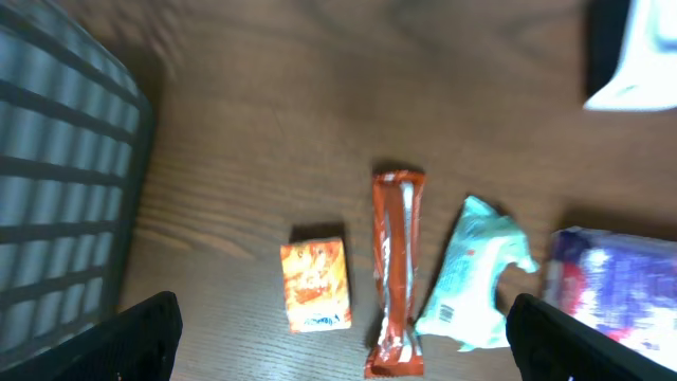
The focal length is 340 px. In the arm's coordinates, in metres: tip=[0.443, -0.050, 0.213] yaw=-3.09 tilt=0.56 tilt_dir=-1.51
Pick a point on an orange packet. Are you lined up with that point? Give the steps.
Orange packet: pixel (313, 258)
Where the gripper would land: (341, 255)
Offset right in the picture ≈ -0.023 m
Offset up in the picture ≈ -0.003 m
Picture right, in the arm's axes = (cos(yaw), sin(yaw)) = (cos(-3.09), sin(-3.09)) = (-0.999, -0.052)
Picture up, in the arm's axes = (-sin(yaw), cos(yaw)) = (0.052, -0.999)
Move = offset right × picture right + offset up × picture up = -0.023 × (-0.999, -0.052) + (-0.003) × (0.052, -0.999) = (0.023, 0.004) m
Target = tip + move = (0.443, -0.050) + (0.023, 0.004) = (0.466, -0.046) m
Length of the move = √(0.023² + 0.004²) = 0.023 m
Lined up (within 0.02 m)? 0.023 ≥ 0.02, so no
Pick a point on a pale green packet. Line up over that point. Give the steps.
Pale green packet: pixel (461, 316)
Where the gripper would land: (341, 255)
Offset right in the picture ≈ 0.096 m
Offset up in the picture ≈ -0.047 m
Picture right, in the arm's axes = (cos(yaw), sin(yaw)) = (cos(-3.09), sin(-3.09)) = (-0.999, -0.052)
Picture up, in the arm's axes = (-sin(yaw), cos(yaw)) = (0.052, -0.999)
Move = offset right × picture right + offset up × picture up = 0.096 × (-0.999, -0.052) + (-0.047) × (0.052, -0.999) = (-0.098, 0.042) m
Target = tip + move = (0.443, -0.050) + (-0.098, 0.042) = (0.345, -0.008) m
Length of the move = √((-0.098)² + 0.042²) = 0.107 m
Lined up before moving (within 0.02 m)? 0.107 ≥ 0.02, so no
